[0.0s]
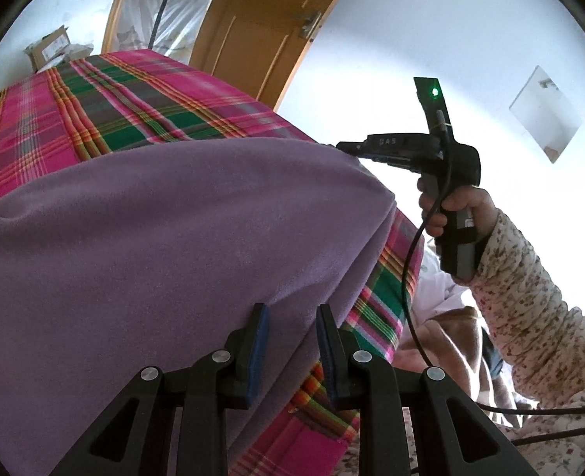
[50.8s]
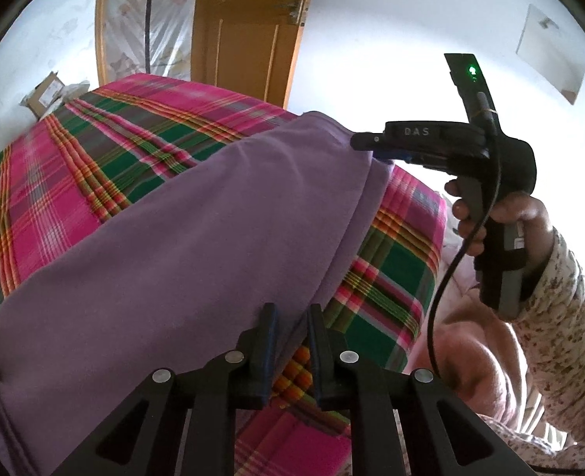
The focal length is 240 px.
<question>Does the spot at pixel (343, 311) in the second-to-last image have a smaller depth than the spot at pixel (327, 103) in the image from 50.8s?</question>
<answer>Yes.</answer>
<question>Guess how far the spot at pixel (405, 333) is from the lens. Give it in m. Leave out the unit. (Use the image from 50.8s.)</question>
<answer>0.137</answer>
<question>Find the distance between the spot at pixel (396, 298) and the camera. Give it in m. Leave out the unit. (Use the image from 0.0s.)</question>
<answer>0.185</answer>
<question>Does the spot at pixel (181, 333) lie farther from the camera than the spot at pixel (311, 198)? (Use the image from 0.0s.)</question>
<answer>No.</answer>
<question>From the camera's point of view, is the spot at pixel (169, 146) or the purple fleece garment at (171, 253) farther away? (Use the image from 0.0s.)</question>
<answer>spot at pixel (169, 146)</answer>
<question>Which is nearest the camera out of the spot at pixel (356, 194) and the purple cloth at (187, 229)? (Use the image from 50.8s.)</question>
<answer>purple cloth at (187, 229)</answer>
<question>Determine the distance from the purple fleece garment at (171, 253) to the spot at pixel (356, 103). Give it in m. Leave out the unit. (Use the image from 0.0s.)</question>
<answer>1.417</answer>
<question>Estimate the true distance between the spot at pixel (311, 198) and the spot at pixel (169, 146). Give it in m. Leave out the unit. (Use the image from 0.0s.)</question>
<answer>0.117</answer>
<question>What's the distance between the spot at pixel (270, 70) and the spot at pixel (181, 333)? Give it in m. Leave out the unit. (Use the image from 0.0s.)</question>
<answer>1.439</answer>
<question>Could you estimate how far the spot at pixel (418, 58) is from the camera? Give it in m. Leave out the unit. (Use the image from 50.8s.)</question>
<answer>0.845</answer>
